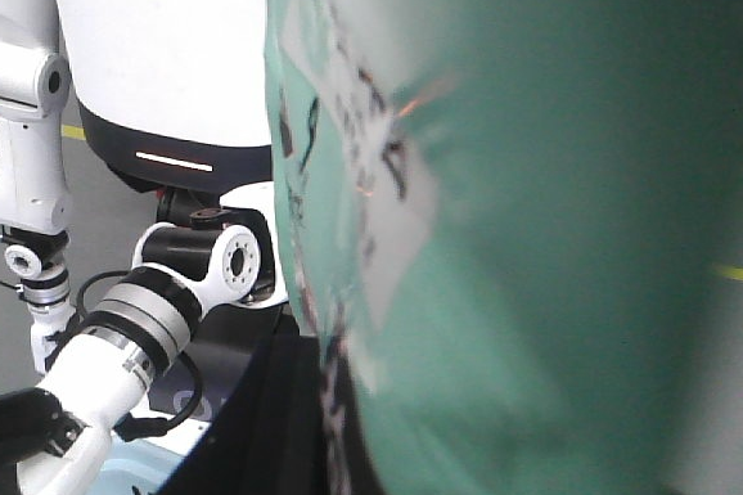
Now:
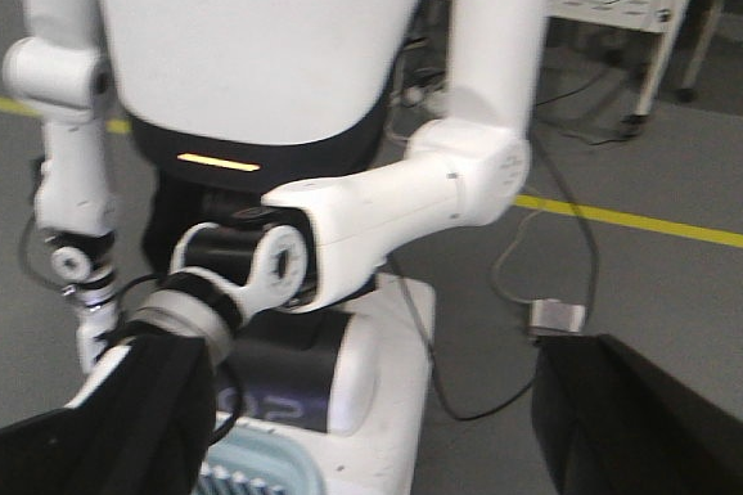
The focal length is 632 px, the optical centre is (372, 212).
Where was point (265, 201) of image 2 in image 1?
[223, 201]
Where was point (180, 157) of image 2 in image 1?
[138, 155]
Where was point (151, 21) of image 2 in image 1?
[107, 21]
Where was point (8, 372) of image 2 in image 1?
out of view
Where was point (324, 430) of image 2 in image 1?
hidden
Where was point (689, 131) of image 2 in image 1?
hidden
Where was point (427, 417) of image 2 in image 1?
hidden
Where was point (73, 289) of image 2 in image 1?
[24, 288]
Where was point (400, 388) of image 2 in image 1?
hidden
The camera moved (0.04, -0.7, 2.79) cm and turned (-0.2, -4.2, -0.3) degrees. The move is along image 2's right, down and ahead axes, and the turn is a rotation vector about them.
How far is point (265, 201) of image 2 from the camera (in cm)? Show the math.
Match in image 1: (223, 201)
Lens distortion: small
With the camera's turn undone = (223, 201) rotated by (0.2, 4.2, 0.3) degrees = (271, 198)
Disparity in x = 271 − 265 = 6 px, too small to triangulate
Depth by eye ≈ 46.4 cm
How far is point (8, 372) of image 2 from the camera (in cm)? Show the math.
Match in image 1: out of view, so can't triangulate
Depth by eye ≈ 135.0 cm
